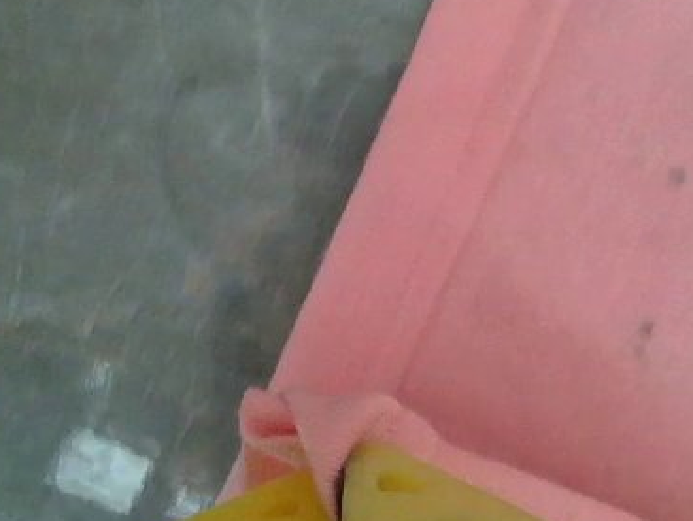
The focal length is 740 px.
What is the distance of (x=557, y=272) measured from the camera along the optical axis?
5.60 inches

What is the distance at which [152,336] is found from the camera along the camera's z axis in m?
0.15

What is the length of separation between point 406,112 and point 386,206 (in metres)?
0.02

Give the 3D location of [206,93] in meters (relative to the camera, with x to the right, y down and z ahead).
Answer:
(-0.026, -0.031, 0.137)

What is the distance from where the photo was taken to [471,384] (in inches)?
5.76

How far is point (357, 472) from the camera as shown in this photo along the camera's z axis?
0.09 meters

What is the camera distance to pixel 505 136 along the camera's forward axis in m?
0.14

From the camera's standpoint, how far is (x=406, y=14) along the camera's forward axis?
0.13m

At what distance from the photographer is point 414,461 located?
8.9 cm

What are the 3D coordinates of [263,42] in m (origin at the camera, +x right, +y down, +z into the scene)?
(-0.015, -0.040, 0.135)

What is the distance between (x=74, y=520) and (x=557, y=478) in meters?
0.10

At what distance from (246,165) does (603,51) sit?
69 mm

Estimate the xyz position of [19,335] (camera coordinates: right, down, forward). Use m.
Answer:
(-0.065, 0.015, 0.146)

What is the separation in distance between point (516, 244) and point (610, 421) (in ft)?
0.13

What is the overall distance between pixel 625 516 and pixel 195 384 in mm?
86

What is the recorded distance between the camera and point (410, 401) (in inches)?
5.79

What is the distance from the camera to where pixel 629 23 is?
5.27 inches

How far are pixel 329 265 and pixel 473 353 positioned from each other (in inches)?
1.28
